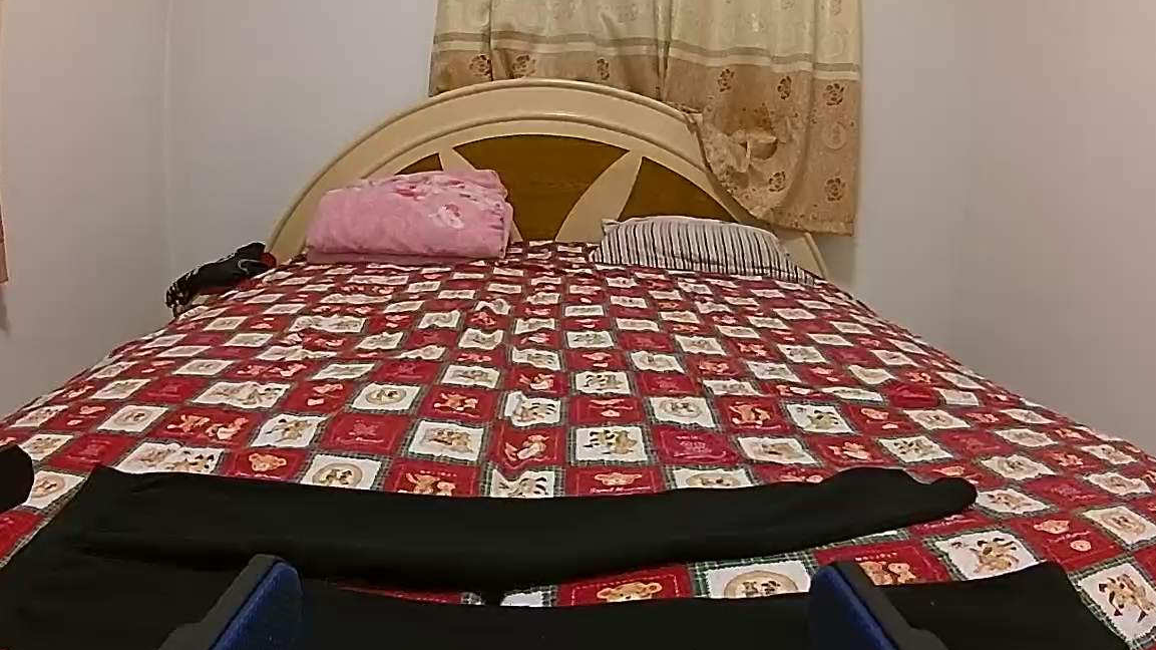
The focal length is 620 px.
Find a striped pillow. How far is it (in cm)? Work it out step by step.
Pixel: (692, 244)
Opposite edges: (599, 237), (788, 253)
Apparent size = sqrt((788 - 599)**2 + (253 - 237)**2) = 190 px
Real size ~ 55.0 cm
Depth = focal length * real size / apparent size = 620 * 55.0 / 190 = 179.5 cm
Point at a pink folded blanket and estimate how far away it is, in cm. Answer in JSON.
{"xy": [411, 219], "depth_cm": 163.2}
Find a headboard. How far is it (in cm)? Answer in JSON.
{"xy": [546, 143], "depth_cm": 191.4}
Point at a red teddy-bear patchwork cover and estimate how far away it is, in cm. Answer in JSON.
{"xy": [546, 394], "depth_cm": 80.0}
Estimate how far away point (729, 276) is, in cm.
161.3
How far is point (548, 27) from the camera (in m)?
1.819
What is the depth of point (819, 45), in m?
1.749
